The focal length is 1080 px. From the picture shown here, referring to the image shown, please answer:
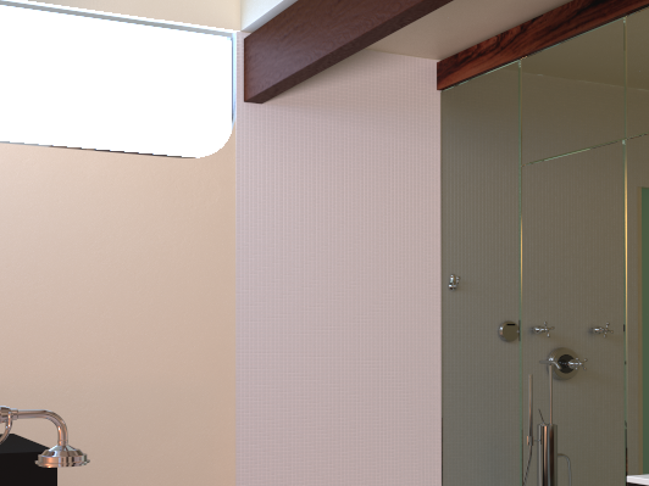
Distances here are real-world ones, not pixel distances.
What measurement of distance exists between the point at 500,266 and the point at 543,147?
573mm

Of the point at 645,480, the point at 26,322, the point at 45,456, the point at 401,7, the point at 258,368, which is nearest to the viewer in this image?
the point at 45,456

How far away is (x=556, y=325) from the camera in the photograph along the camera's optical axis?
4.45 m

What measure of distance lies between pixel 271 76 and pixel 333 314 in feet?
3.71

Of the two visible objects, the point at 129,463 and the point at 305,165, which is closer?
the point at 129,463

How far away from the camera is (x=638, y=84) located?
4102mm

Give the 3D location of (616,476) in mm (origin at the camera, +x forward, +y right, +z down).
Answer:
(4057, 1126, 900)

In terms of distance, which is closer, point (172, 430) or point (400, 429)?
point (172, 430)

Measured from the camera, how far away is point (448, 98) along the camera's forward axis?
536 centimetres

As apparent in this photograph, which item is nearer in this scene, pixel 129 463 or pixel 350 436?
pixel 129 463

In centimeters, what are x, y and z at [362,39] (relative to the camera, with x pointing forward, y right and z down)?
(399, 14, -73)

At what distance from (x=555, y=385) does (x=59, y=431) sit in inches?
128

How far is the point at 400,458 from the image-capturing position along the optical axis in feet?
16.8

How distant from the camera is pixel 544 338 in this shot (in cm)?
452

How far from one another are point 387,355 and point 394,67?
1398 mm

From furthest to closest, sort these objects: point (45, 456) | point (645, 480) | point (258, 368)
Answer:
point (258, 368)
point (645, 480)
point (45, 456)

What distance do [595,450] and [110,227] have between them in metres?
2.21

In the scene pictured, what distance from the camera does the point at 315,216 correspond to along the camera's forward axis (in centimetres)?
506

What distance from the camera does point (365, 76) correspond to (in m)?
5.26

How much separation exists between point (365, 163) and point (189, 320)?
45.5 inches

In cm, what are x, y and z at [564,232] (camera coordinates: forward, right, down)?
(444, 99, -5)

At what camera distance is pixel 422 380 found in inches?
205

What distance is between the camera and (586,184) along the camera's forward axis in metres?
4.34
